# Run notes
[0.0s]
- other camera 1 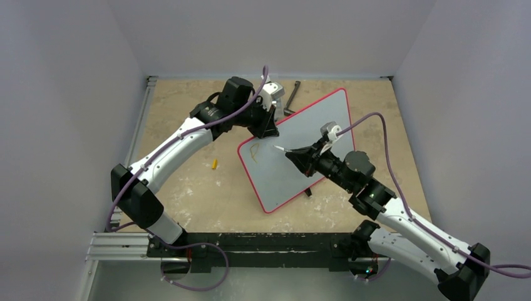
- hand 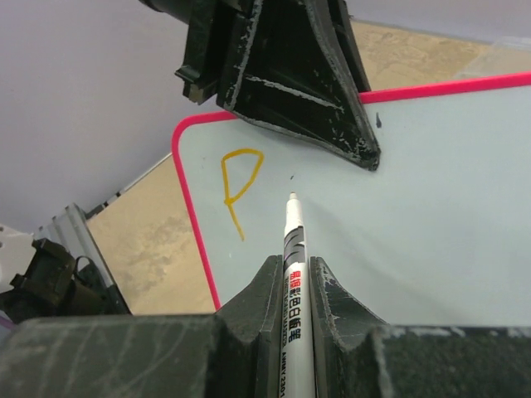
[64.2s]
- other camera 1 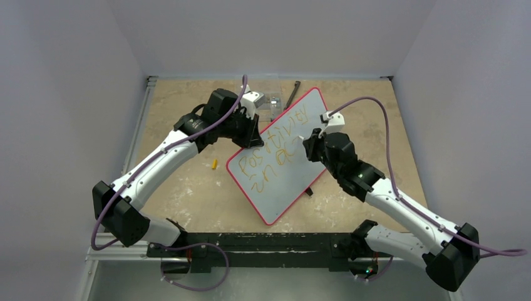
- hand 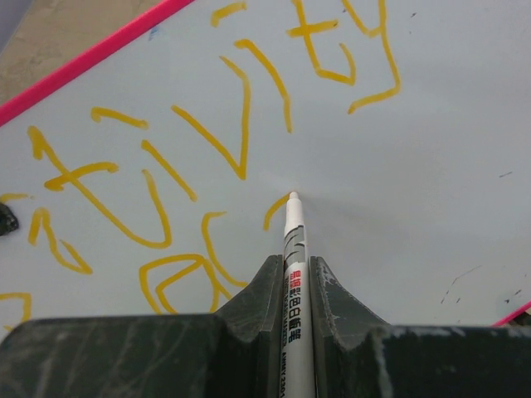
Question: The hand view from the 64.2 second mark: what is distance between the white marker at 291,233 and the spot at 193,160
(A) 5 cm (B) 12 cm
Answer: A

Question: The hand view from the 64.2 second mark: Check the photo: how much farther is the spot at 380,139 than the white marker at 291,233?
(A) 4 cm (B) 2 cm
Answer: B

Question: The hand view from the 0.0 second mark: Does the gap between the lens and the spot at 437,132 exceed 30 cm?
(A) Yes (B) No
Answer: B

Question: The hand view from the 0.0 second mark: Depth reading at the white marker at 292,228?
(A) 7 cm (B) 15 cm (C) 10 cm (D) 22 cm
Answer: B

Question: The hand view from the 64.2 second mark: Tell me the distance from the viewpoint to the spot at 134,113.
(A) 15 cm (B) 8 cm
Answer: A

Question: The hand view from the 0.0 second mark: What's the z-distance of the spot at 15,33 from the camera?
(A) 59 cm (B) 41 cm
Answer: A

